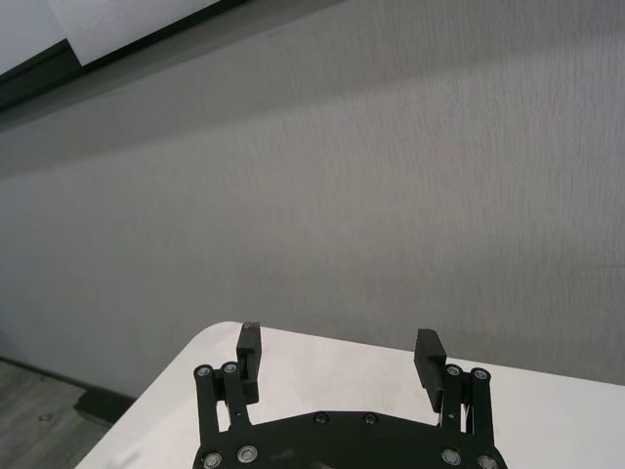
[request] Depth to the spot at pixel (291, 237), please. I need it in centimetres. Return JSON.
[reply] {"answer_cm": 59.3}
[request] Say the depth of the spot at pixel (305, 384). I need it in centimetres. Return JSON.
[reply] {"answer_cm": 44.3}
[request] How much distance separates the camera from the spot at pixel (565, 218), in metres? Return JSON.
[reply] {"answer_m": 0.412}
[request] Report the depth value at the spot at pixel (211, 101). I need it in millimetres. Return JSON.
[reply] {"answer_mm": 522}
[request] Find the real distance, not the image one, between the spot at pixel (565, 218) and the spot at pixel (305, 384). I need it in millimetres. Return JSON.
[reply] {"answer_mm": 342}
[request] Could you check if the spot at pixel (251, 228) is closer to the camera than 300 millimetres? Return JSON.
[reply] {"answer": false}
